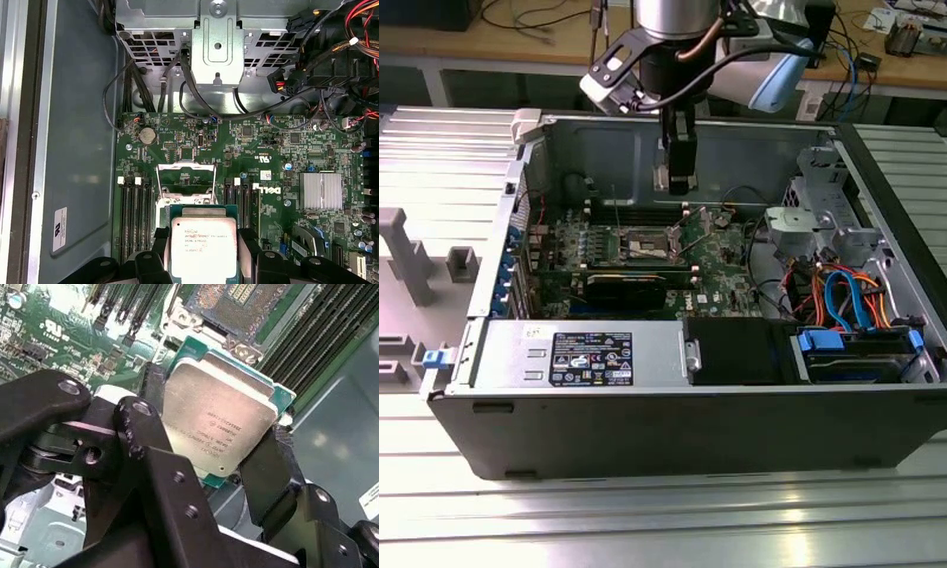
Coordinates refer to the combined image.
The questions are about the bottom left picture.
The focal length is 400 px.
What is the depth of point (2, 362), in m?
0.281
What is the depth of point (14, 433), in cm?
8.2
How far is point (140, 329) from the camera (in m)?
0.265
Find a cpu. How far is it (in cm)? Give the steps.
Pixel: (218, 423)
Edge pixels: (164, 384), (258, 441)
Size in pixels = √((258 − 164)² + (441 − 384)²) = 110 px
True size ≈ 4.2 cm
Distance = focal length × true size / size in pixels = 400 × 4.2 / 110 = 15.3 cm
